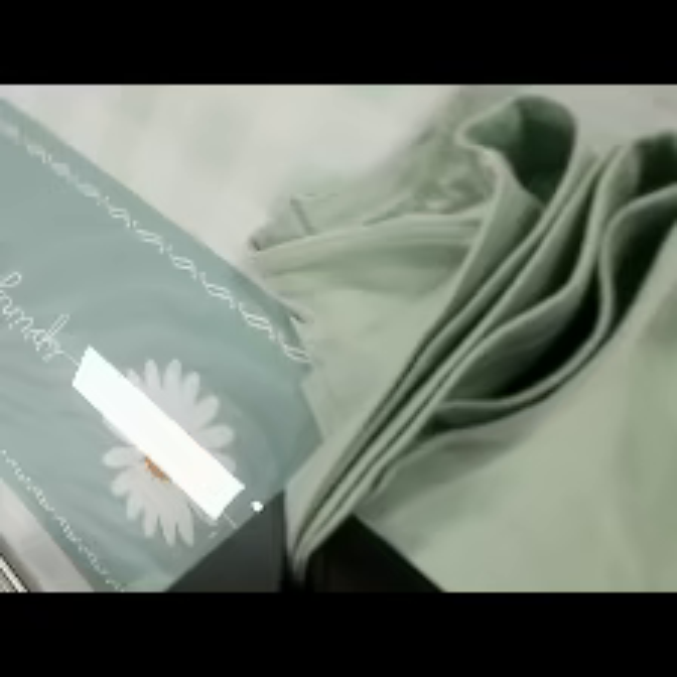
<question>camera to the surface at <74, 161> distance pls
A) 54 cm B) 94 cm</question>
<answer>A)</answer>
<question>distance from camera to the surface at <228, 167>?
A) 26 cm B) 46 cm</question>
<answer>B)</answer>
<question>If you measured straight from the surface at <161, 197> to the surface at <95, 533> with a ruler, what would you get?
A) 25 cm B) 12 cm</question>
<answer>A)</answer>
